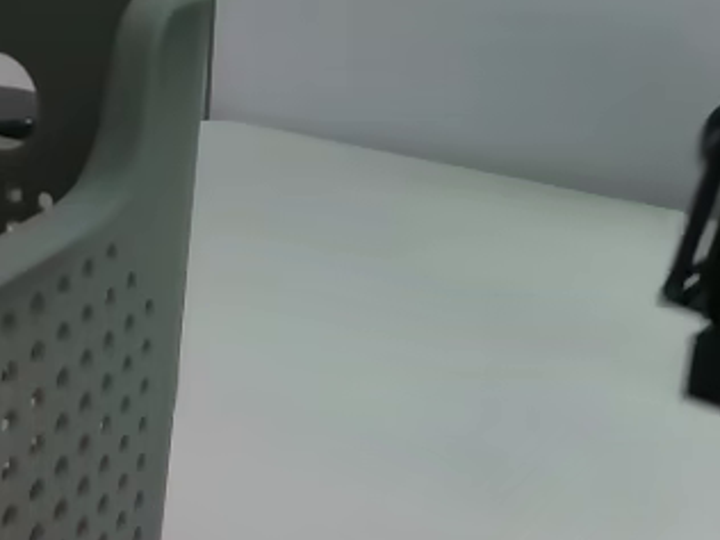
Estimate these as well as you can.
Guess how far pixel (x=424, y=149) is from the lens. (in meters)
Around 0.885 meters.
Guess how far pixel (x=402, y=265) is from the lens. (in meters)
Around 0.695 meters.
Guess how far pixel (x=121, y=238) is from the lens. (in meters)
Around 0.301 meters.
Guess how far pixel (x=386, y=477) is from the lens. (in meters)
Around 0.500 meters.
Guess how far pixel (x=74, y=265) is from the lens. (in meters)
Around 0.281 meters.
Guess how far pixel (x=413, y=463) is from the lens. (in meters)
Around 0.510 meters.
